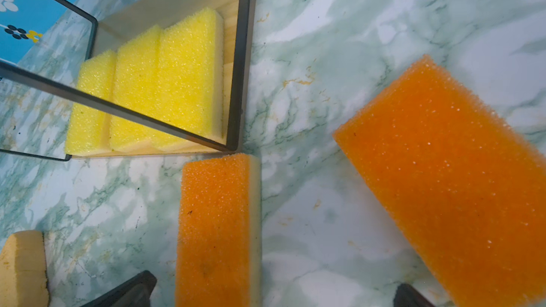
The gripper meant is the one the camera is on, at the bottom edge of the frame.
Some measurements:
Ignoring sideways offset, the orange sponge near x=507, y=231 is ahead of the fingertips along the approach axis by 23 mm.
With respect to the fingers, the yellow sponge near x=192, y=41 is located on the left.
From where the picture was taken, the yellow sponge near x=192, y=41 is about 229 mm away.
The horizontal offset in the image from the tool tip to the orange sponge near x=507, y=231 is 107 mm right.
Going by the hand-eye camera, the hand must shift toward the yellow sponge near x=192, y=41 up.
